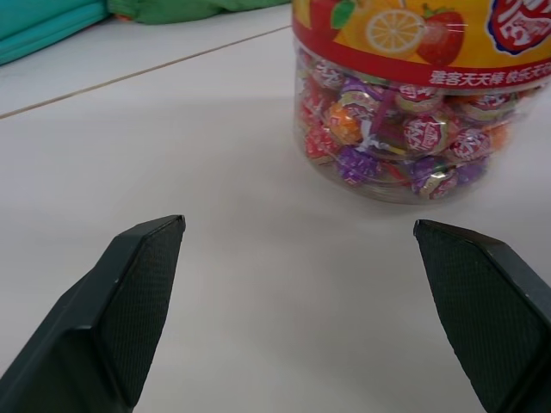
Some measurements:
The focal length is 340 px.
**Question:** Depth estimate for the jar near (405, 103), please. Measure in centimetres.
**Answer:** Approx. 14.7 cm.

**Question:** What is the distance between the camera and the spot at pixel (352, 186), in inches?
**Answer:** Approx. 7.5 in.

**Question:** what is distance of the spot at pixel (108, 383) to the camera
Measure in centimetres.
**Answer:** Approx. 6.1 cm.

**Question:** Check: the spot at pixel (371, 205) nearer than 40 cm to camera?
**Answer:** Yes.

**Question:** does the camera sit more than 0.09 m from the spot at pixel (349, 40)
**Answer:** Yes.

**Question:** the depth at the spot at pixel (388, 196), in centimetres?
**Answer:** Approx. 18.8 cm.

